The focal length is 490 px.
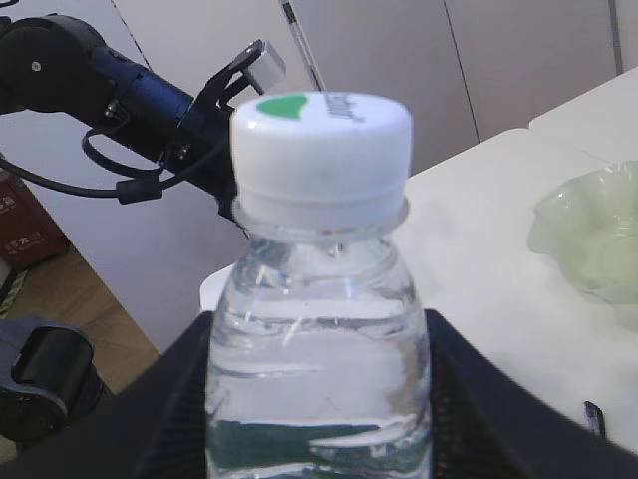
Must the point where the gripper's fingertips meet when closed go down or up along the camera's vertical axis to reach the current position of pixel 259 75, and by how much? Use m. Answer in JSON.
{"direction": "up", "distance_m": 0.138}

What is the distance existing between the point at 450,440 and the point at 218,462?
45 millimetres

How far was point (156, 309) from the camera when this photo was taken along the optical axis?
1.433 m

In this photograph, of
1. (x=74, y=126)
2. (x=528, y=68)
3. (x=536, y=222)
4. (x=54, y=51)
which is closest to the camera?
(x=54, y=51)

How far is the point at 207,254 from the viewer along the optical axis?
140.5cm

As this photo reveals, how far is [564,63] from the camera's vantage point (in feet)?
4.786

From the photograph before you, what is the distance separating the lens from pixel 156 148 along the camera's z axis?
400 millimetres

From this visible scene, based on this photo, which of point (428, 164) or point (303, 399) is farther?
point (428, 164)

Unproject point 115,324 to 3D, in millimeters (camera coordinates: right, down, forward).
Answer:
(-1009, 509, 2417)

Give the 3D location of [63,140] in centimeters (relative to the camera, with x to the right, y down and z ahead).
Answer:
(-64.3, -20.2, 123.2)

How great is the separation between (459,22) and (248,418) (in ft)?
4.643

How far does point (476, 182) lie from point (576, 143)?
15.6cm

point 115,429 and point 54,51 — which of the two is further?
point 54,51

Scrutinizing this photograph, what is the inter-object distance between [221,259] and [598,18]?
51.59 inches

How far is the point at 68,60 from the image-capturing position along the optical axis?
0.361 metres

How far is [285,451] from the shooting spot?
0.098 metres

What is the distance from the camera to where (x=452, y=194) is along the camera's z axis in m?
0.768

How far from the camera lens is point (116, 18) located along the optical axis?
3.852 feet

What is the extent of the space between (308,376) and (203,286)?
0.775 m

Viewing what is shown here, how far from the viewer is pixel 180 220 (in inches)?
52.81

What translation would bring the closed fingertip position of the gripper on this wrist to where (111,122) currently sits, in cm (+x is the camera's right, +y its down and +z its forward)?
(-16.3, -10.3, 26.4)

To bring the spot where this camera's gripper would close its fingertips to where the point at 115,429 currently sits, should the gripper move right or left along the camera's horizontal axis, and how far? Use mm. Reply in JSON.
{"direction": "left", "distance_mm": 28}

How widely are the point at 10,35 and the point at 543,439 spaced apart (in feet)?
1.345

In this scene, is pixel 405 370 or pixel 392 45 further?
pixel 392 45

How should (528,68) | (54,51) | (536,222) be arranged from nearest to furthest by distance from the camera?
(54,51), (536,222), (528,68)

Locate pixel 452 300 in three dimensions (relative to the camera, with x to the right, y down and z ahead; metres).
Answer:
(0.154, 0.094, 0.576)

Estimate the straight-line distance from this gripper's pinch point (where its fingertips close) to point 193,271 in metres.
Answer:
1.352
